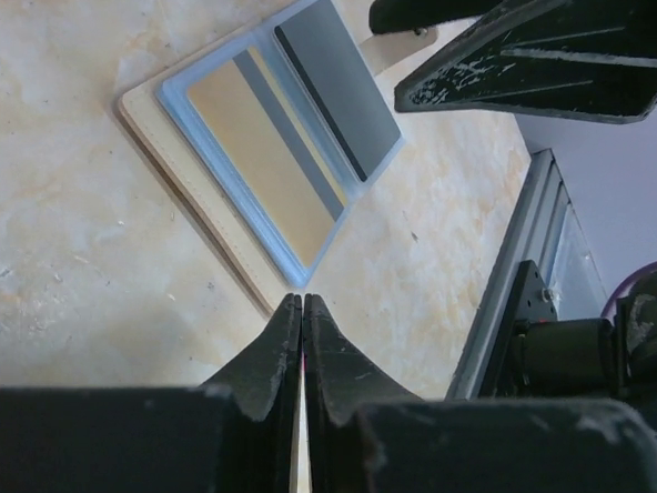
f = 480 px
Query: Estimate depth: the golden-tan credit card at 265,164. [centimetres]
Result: 19.7 cm
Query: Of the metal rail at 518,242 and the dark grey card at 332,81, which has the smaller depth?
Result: the dark grey card
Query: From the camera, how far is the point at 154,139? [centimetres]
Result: 16.5 cm
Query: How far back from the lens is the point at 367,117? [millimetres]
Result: 259 mm
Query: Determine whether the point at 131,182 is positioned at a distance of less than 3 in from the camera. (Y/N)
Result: N
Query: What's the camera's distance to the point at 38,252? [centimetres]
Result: 13.3 cm
